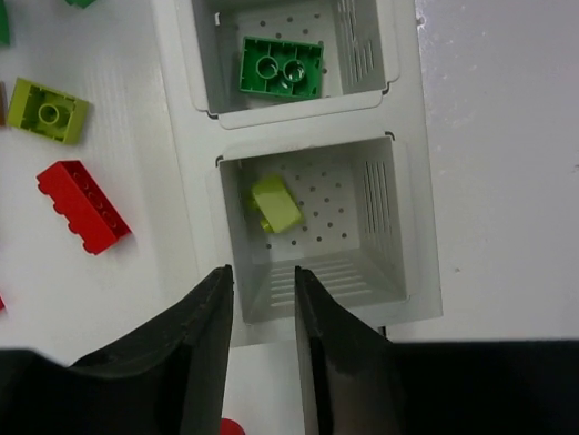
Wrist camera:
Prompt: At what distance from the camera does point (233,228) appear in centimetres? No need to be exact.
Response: It's about 20 cm away.

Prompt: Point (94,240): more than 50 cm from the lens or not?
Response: no

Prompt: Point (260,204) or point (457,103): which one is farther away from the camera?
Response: It's point (457,103).

